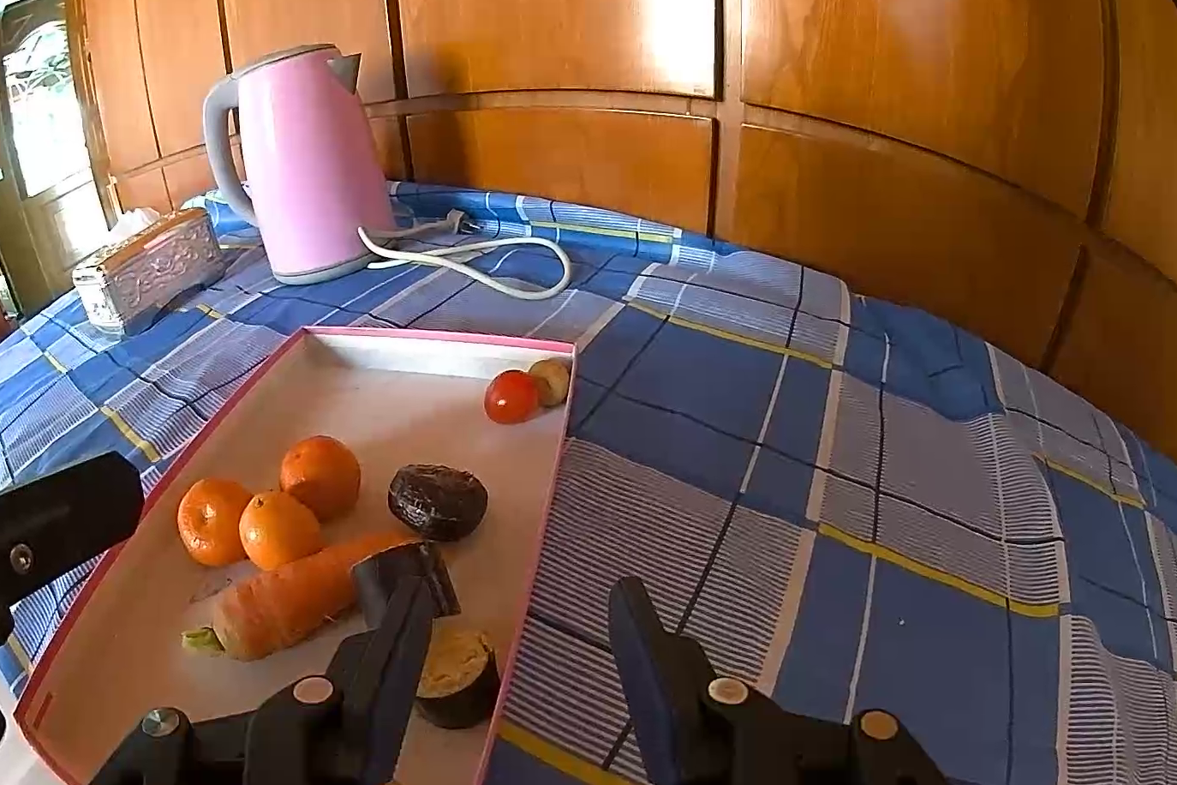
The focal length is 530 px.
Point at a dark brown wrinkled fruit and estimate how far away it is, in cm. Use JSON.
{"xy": [442, 502], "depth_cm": 21.6}
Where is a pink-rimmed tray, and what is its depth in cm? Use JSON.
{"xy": [399, 394], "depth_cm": 31.8}
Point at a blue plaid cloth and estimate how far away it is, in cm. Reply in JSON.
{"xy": [870, 510], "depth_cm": 23.9}
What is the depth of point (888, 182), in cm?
34.3
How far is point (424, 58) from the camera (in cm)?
49.0
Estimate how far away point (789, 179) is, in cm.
39.8
